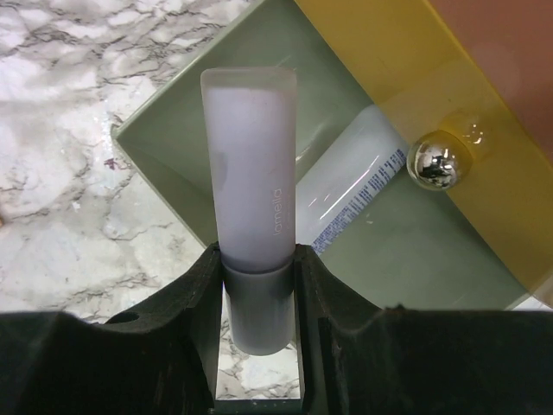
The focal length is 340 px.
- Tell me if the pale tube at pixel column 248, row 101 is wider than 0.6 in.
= Yes.
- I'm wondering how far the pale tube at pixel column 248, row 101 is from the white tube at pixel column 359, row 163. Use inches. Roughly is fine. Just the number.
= 5
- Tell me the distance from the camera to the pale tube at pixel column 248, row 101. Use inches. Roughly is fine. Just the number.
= 4
